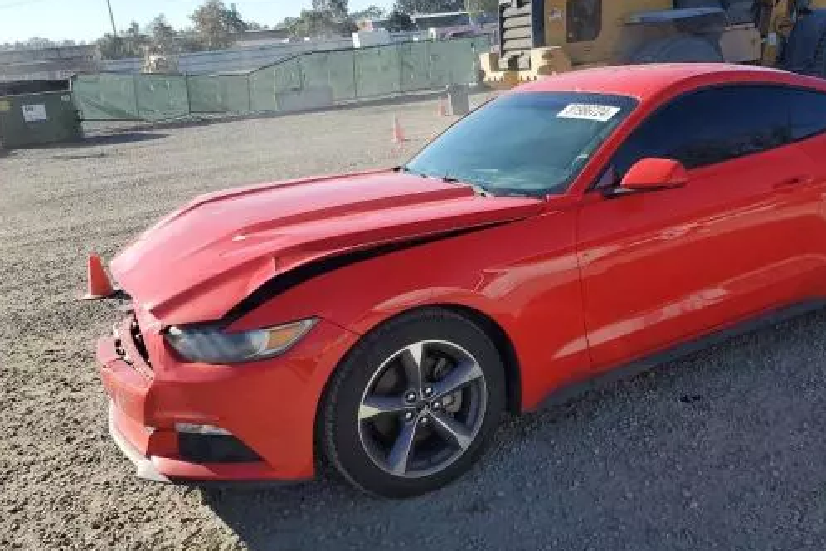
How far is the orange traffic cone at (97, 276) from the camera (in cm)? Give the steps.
Edge pixels: (95, 252), (91, 300)
Real size ≈ 21.4 cm
Size in pixels = √((95 - 91)² + (300 - 252)²) = 48 px
Focal length ≈ 790 px
Distance from the camera = focal length × real size / size in pixels = 790 × 21.4 / 48 = 352.2 cm
